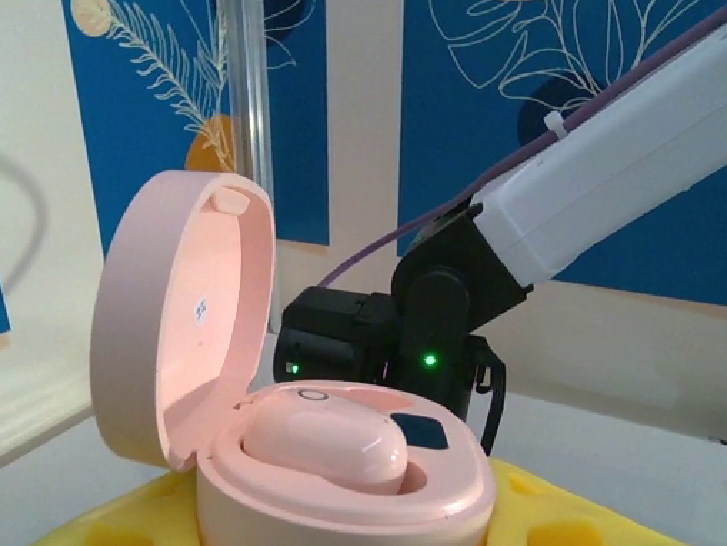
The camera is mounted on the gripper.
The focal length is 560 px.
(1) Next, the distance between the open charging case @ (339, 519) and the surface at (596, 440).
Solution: 60.7 cm
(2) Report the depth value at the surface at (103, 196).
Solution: 63.8 cm
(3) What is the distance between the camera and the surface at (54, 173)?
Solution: 58.0 cm
